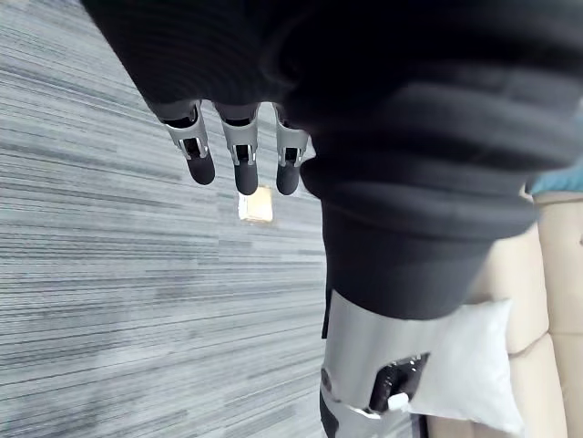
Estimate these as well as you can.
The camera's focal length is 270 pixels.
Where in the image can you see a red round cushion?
This photo doesn't show any red round cushion.
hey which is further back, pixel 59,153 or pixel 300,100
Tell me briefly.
Pixel 59,153.
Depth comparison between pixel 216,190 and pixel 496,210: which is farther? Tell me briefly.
Pixel 216,190 is further.
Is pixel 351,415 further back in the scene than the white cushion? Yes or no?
No.
